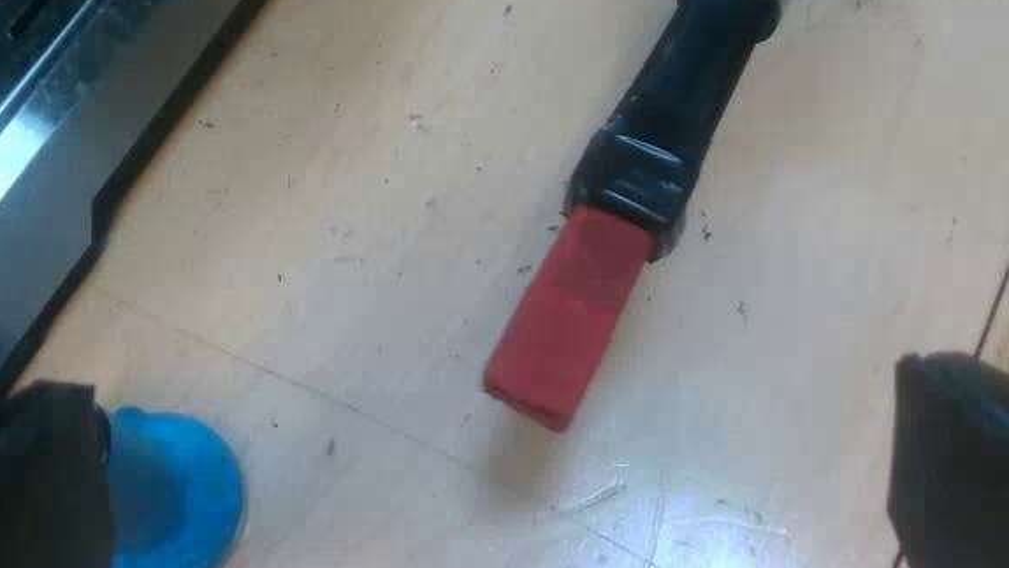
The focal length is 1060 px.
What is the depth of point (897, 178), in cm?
32.9
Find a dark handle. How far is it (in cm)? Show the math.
Pixel: (640, 166)
Edges: (637, 79), (719, 119)
Size in the image = sqrt((719 - 637)^2 + (119 - 79)^2) = 91 px
Physical size ≈ 2.1 cm
Depth = focal length * physical size / size in the image = 1060 * 2.1 / 91 = 24.5 cm
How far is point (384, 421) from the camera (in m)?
0.309
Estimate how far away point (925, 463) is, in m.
0.110
